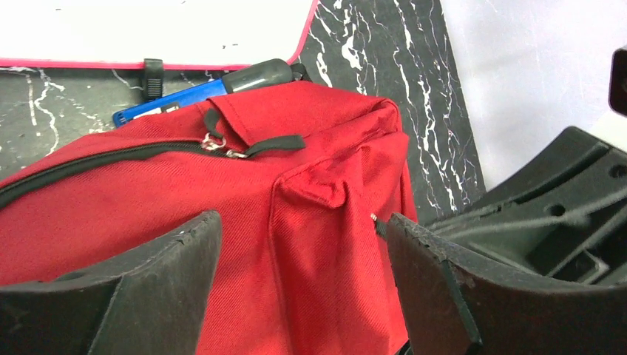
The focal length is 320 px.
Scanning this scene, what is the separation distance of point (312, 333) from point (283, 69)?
21.1cm

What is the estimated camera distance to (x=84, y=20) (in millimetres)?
203

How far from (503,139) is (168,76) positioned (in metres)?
0.564

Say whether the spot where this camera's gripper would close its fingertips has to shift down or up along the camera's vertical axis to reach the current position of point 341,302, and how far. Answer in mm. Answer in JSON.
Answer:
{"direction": "down", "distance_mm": 53}

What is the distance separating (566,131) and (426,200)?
0.335 metres

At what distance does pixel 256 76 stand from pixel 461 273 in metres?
0.237

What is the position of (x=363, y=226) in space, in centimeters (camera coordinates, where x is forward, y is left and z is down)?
(19.5, -3.4, 2.8)

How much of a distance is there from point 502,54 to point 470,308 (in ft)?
1.888

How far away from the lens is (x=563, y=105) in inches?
19.25

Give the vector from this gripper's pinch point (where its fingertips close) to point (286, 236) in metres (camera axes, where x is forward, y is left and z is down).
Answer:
(0.039, 0.010, 0.015)

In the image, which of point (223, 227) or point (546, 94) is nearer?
point (223, 227)

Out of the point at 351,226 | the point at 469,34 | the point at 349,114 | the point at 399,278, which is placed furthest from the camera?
the point at 469,34

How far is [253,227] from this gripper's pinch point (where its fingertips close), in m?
0.043

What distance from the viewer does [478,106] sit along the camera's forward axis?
1.879 ft

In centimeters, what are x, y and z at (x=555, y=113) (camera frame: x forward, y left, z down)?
(50.1, -39.4, -10.7)

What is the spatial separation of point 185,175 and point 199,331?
76 millimetres

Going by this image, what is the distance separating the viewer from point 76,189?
139 millimetres

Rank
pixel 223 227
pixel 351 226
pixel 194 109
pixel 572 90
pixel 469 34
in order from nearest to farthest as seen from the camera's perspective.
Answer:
pixel 223 227
pixel 351 226
pixel 194 109
pixel 572 90
pixel 469 34

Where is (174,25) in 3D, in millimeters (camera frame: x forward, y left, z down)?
(233, 98, -114)

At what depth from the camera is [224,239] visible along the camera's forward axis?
6.69 inches

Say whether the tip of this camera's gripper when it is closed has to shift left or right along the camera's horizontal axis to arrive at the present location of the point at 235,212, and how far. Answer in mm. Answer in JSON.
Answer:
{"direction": "left", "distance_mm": 37}

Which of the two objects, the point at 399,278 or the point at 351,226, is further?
the point at 351,226

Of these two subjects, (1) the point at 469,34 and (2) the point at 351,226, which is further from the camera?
(1) the point at 469,34

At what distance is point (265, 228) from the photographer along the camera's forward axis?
0.611 feet

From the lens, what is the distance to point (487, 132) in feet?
1.918

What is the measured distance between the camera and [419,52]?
49.2cm

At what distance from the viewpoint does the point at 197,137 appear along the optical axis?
20.3 centimetres
